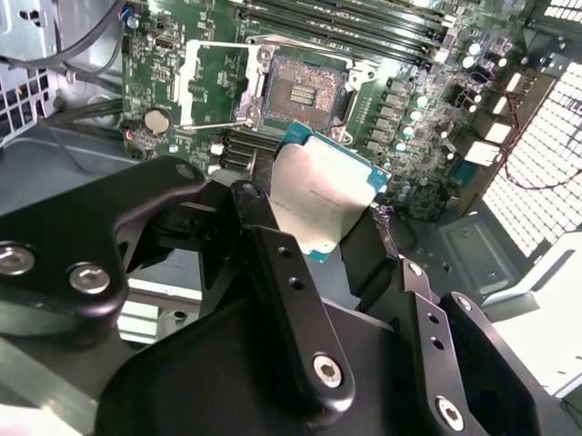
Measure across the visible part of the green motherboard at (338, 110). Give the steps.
Actual size ≈ 29.8 cm
Edges: (124, 110), (485, 110)
Size in pixels = 485 − 124 = 361 px
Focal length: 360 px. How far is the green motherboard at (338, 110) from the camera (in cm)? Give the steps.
Depth = focal length × actual size ÷ size in pixels = 360 × 29.8 ÷ 361 = 29.7 cm
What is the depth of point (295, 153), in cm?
13.7
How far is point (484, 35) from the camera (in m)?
0.261
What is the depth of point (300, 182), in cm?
14.3
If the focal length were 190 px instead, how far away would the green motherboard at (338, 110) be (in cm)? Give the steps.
Depth = focal length × actual size ÷ size in pixels = 190 × 29.8 ÷ 361 = 15.7 cm
